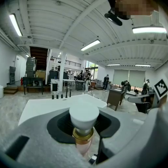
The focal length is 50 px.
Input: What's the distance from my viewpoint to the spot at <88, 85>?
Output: around 3.91 m
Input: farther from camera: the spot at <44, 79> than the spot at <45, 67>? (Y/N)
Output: N
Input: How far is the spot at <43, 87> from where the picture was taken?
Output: around 2.40 m
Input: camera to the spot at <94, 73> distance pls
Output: around 5.80 m
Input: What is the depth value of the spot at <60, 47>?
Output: around 2.40 m
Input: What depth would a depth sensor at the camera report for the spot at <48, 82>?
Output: around 2.85 m
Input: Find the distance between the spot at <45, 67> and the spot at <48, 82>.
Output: around 1.47 m
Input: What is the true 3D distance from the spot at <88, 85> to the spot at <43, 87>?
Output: around 3.07 m
